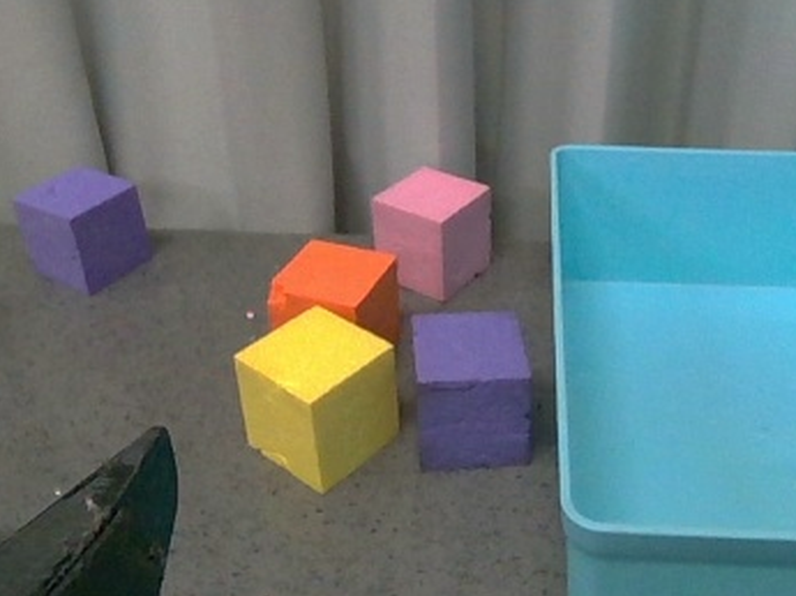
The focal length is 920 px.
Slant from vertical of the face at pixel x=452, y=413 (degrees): 3
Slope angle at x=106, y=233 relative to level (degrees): 86
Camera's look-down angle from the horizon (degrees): 32
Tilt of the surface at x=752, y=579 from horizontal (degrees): 83
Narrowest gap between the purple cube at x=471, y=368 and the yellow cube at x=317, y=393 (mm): 10
